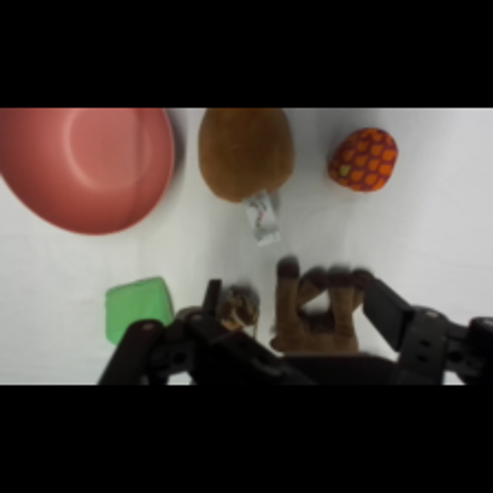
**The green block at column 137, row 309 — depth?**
Close to 34.6 cm.

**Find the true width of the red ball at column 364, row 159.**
The red ball at column 364, row 159: about 5.7 cm.

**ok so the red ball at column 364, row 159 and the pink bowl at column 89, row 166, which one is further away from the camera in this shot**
The pink bowl is further away.

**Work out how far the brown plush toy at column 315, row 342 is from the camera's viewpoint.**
Roughly 34.2 cm from the viewpoint.

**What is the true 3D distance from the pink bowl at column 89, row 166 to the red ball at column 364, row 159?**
Estimated: 30.6 cm.

